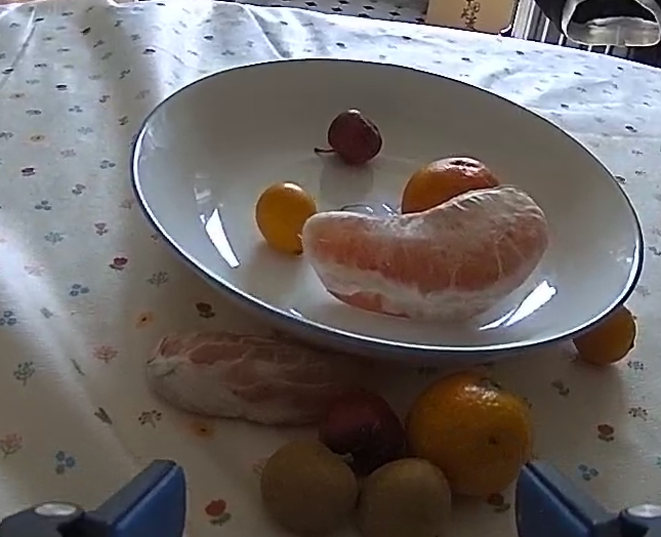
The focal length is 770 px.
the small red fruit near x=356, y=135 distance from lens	34.6 cm.
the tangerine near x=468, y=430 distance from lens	21.0 cm.
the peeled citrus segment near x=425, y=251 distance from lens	26.9 cm.
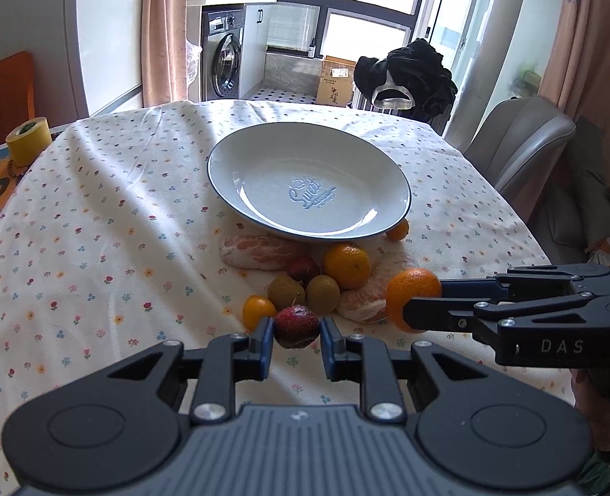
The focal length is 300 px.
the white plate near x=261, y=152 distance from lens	33.3 cm.
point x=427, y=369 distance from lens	7.5 cm.
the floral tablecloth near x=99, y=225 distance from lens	24.4 cm.
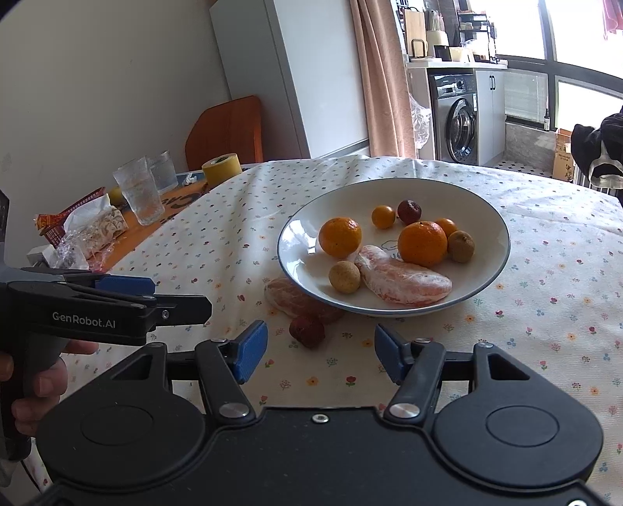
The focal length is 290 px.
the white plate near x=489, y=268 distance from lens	19.0 cm.
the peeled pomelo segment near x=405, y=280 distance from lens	20.2 cm.
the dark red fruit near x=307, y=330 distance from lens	19.7 cm.
